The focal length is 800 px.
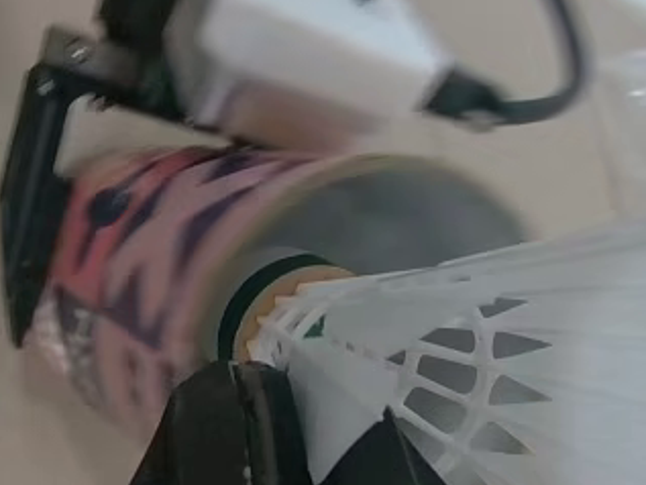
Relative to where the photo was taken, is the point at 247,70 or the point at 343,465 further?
the point at 247,70

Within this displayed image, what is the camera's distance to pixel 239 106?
144 mm

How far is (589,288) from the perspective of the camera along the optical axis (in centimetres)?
10.1

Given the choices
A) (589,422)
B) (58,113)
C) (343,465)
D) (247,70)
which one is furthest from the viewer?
(58,113)

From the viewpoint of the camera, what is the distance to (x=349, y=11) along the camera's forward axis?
0.145m

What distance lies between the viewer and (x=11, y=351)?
0.743 ft

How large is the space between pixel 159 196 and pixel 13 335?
10.2cm

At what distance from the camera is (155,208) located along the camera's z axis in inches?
5.51

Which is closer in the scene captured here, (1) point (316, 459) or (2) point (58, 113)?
(1) point (316, 459)

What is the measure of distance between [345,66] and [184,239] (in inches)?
1.60

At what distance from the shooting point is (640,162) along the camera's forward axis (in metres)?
0.569

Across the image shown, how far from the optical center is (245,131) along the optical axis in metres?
0.149

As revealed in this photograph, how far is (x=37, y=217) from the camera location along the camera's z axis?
0.198 meters

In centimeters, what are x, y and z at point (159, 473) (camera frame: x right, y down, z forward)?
(-1.4, 2.1, 6.9)

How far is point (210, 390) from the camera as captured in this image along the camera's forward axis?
3.02 inches

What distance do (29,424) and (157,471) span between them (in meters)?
0.168

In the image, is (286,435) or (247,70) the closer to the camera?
(286,435)

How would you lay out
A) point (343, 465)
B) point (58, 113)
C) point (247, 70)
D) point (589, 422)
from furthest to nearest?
point (58, 113), point (247, 70), point (589, 422), point (343, 465)

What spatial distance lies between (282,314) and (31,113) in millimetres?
119

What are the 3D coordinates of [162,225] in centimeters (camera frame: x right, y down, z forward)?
(-2.7, -0.3, 13.4)

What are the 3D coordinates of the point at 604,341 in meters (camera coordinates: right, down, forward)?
(0.033, 0.012, 0.101)
